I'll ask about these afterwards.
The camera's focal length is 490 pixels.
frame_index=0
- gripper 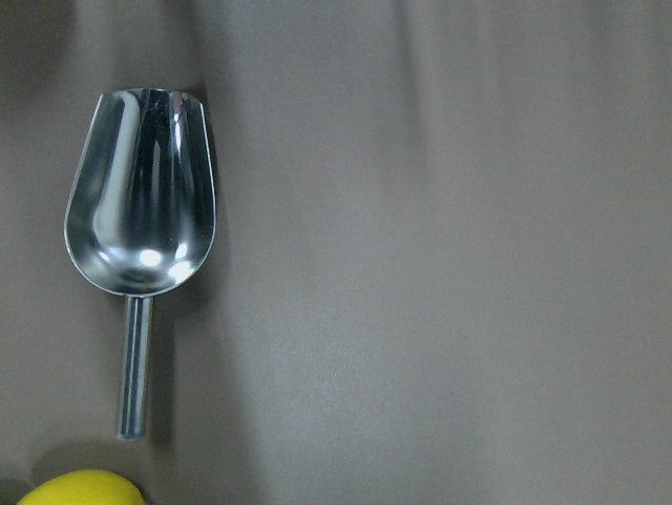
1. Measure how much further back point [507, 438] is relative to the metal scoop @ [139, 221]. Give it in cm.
~6.8 cm
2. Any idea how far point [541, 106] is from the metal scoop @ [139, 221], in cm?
~30.7 cm
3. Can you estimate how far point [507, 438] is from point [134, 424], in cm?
~28.8 cm
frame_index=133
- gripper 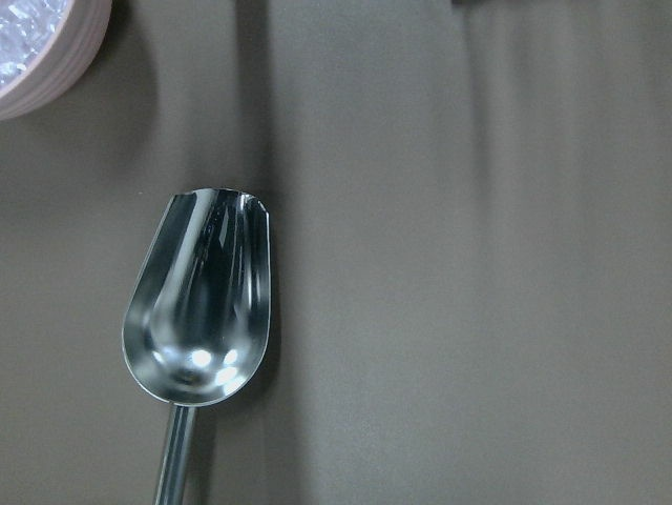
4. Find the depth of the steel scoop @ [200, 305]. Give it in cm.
~33.0 cm
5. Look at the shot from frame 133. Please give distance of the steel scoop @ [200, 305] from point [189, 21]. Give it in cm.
~20.3 cm
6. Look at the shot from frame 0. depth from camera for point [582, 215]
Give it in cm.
~38.4 cm
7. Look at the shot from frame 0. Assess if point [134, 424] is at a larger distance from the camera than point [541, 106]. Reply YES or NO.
NO
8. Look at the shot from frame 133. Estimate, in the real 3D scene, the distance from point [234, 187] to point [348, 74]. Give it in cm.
~11.5 cm
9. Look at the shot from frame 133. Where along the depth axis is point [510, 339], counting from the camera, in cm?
~35.0 cm
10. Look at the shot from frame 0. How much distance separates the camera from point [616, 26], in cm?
~37.1 cm
